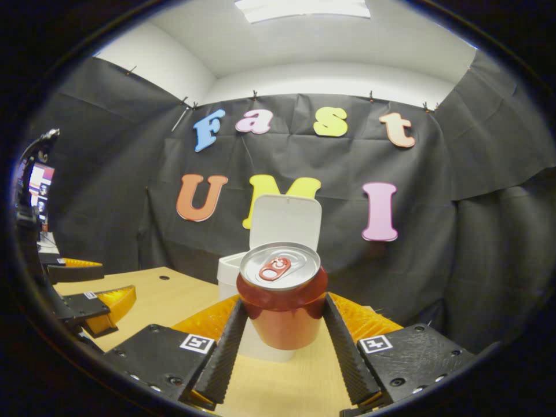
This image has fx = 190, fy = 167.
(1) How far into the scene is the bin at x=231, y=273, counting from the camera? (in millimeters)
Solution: approx. 324 mm
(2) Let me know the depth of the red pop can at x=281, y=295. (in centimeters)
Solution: approx. 9.9 cm
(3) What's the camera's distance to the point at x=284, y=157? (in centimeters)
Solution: approx. 93.3 cm
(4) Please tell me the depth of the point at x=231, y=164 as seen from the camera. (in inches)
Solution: approx. 38.7 in
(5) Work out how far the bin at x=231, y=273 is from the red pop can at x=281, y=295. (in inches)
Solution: approx. 10.0 in
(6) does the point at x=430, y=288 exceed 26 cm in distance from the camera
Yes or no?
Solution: yes
